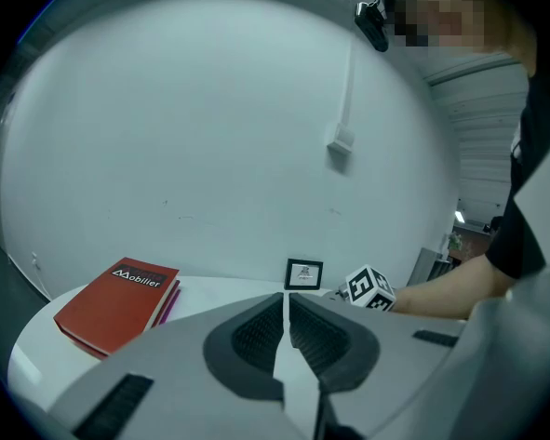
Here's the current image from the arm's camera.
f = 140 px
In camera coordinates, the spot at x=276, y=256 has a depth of four hundred ninety-six millimetres.
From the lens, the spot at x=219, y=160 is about four hundred two millimetres away.
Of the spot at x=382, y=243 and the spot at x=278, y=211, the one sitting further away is the spot at x=382, y=243.
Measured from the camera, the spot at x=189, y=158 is three hundred eighty millimetres away.
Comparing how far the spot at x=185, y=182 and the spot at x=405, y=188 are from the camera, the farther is the spot at x=405, y=188.
